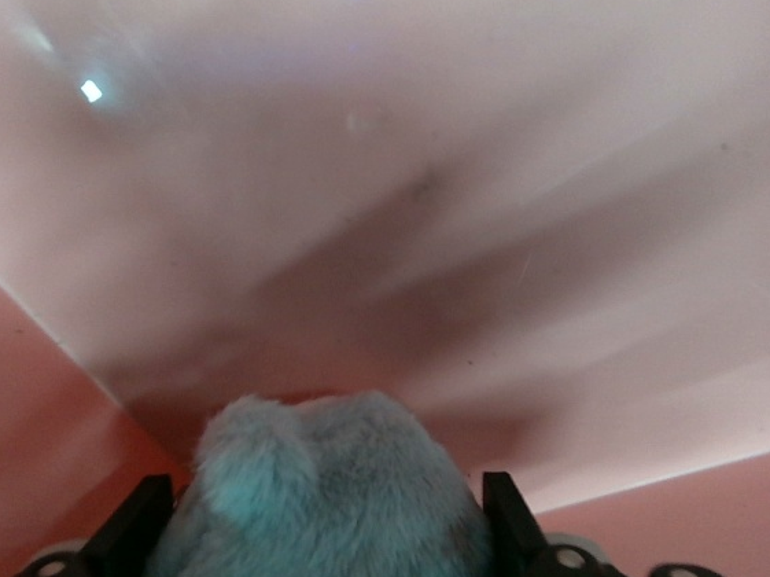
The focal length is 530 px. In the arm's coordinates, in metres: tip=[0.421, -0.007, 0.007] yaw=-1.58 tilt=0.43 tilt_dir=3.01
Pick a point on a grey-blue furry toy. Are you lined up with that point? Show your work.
Grey-blue furry toy: pixel (317, 507)
Where the gripper would land: (331, 451)
Offset right in the picture ≈ 0.002 m
Offset up in the picture ≈ 0.029 m, ignoring height (the point only appears below the landing spot because of the viewpoint)
Picture right, in the arm's axes = (cos(yaw), sin(yaw)) = (cos(-1.58), sin(-1.58)) = (-0.009, -1.000)
Picture up, in the arm's axes = (-sin(yaw), cos(yaw)) = (1.000, -0.009)
Move = offset right × picture right + offset up × picture up = 0.002 × (-0.009, -1.000) + 0.029 × (1.000, -0.009) = (0.029, -0.002) m
Goal = tip + move = (0.421, -0.007) + (0.029, -0.002) = (0.450, -0.009) m
Distance to move = √(0.029² + (-0.002)²) = 0.029 m
Lined up (within 0.02 m)? 0.029 ≥ 0.02, so no
